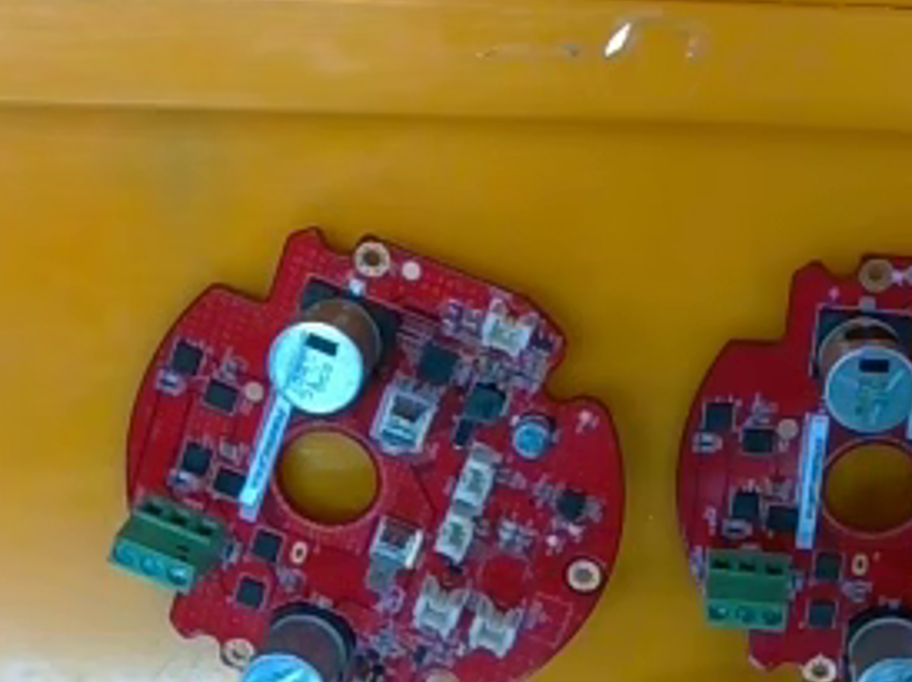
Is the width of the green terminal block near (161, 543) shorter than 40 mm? Yes
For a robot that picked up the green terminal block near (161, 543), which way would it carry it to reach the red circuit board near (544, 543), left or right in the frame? right
